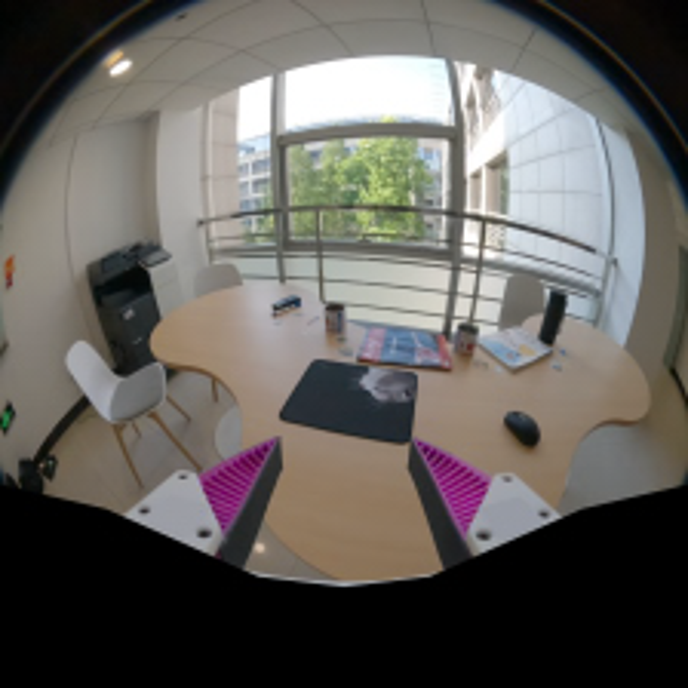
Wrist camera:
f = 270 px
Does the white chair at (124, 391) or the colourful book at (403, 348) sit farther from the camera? The white chair.
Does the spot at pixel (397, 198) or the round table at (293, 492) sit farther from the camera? The spot at pixel (397, 198).
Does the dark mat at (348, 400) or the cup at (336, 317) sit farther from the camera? The cup.
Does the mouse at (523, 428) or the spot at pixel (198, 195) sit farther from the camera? The spot at pixel (198, 195).
